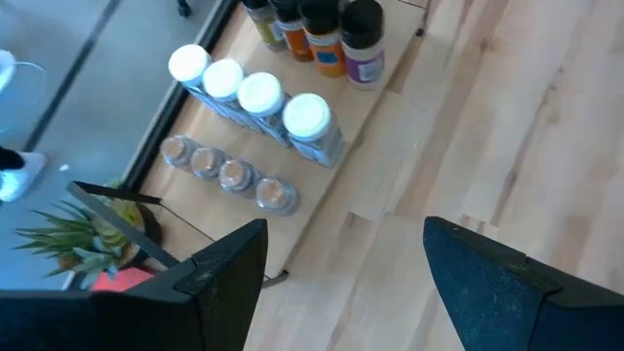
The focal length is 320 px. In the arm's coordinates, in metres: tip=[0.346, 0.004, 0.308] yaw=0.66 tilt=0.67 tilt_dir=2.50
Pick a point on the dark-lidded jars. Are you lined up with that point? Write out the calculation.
Dark-lidded jars: pixel (317, 24)
Spot straight below the gripper: (374, 261)
Offset right in the picture ≈ -0.040 m
Offset up in the picture ≈ 0.232 m
Picture right, in the arm's axes = (cos(yaw), sin(yaw)) = (cos(0.66), sin(0.66)) = (0.790, 0.613)
Picture up, in the arm's axes = (-sin(yaw), cos(yaw)) = (-0.613, 0.790)
Move = offset right * picture right + offset up * picture up = -0.040 * (0.790, 0.613) + 0.232 * (-0.613, 0.790) = (-0.174, 0.159) m
Target = tip + move = (0.346, 0.004) + (-0.174, 0.159) = (0.172, 0.163) m
Distance to move = sqrt((-0.174)^2 + 0.159^2) = 0.236 m
Lined up (within 0.02 m)? 0.236 >= 0.02, so no
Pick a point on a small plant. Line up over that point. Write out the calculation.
Small plant: pixel (79, 234)
Spot straight below the gripper: (374, 261)
Offset right in the picture ≈ -0.363 m
Offset up in the picture ≈ 0.031 m
Picture right, in the arm's axes = (cos(yaw), sin(yaw)) = (cos(0.66), sin(0.66)) = (0.790, 0.613)
Picture up, in the arm's axes = (-sin(yaw), cos(yaw)) = (-0.613, 0.790)
Move = offset right * picture right + offset up * picture up = -0.363 * (0.790, 0.613) + 0.031 * (-0.613, 0.790) = (-0.306, -0.198) m
Target = tip + move = (0.346, 0.004) + (-0.306, -0.198) = (0.040, -0.194) m
Distance to move = sqrt((-0.306)^2 + (-0.198)^2) = 0.364 m
Already lined up (within 0.02 m)? 0.364 >= 0.02, so no
